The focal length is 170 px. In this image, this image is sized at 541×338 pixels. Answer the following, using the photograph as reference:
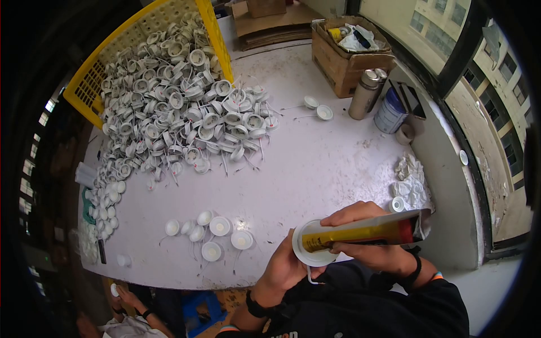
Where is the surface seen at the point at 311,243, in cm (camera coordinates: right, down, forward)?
(4.0, 8.4, 17.1)

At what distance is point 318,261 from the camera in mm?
204

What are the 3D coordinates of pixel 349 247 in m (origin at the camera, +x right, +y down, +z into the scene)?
(0.076, 0.083, 0.151)

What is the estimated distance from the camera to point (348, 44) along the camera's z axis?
584 millimetres

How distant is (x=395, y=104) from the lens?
1.664ft

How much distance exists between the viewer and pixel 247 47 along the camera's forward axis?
0.983 metres

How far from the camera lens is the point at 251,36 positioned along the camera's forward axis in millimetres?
954

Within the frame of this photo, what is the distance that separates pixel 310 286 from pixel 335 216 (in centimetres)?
28.3

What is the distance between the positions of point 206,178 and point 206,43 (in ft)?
2.035

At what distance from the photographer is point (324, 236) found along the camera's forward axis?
15.6cm

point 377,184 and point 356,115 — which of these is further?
point 356,115

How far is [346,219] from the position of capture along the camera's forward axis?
0.514 feet

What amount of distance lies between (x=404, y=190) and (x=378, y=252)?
558 millimetres

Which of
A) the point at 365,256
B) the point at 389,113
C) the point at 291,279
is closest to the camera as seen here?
the point at 365,256

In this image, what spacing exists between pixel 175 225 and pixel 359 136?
2.800 ft

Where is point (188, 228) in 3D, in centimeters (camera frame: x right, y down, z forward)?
(-32.2, 23.4, 56.3)

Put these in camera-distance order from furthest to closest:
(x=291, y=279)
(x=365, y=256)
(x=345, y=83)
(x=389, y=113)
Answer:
(x=345, y=83)
(x=389, y=113)
(x=291, y=279)
(x=365, y=256)

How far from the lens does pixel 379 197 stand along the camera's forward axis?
582mm

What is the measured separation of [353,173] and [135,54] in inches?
47.70

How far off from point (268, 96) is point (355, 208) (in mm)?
730

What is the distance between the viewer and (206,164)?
675mm

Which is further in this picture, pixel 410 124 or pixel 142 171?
pixel 142 171
